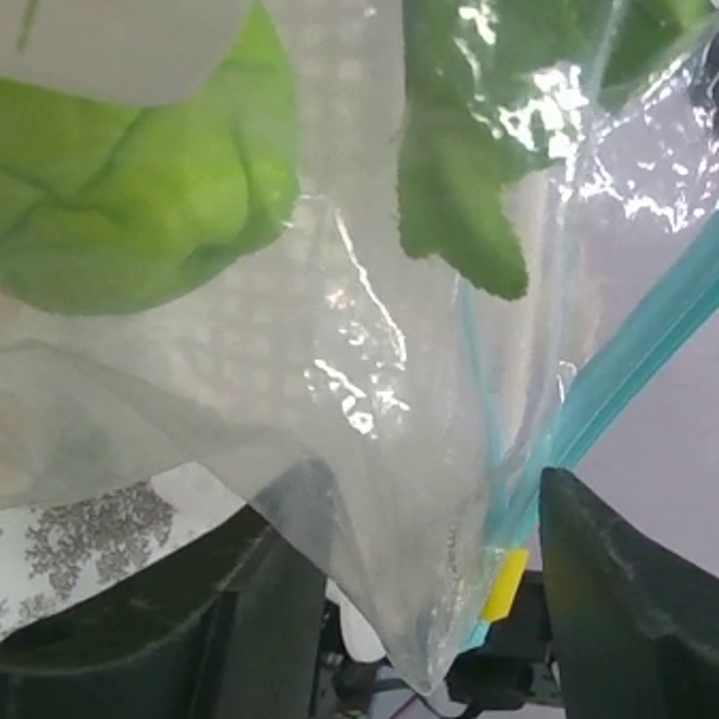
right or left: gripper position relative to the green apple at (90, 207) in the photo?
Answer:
right
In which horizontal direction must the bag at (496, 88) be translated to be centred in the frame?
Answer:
left
